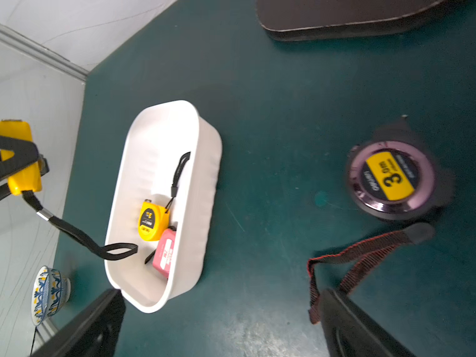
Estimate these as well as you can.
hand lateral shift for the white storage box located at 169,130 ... Left: 8.5 centimetres.
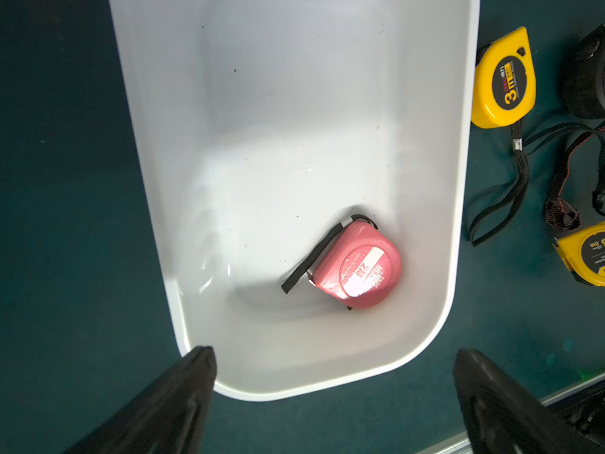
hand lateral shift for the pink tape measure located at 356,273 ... Right: 1.5 centimetres.
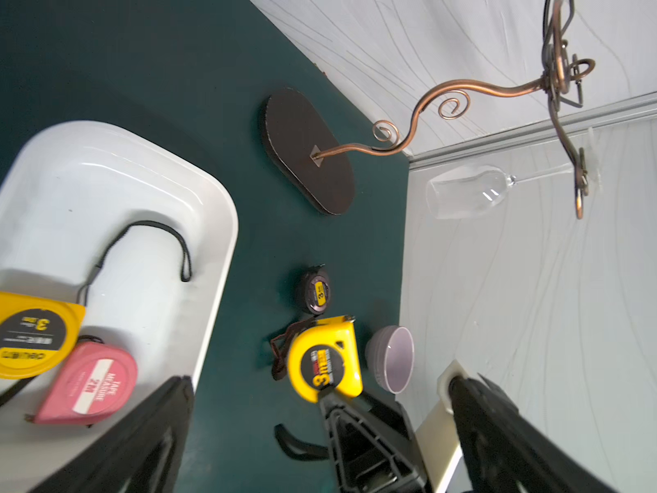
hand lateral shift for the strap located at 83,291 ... Left: 21.5 centimetres.
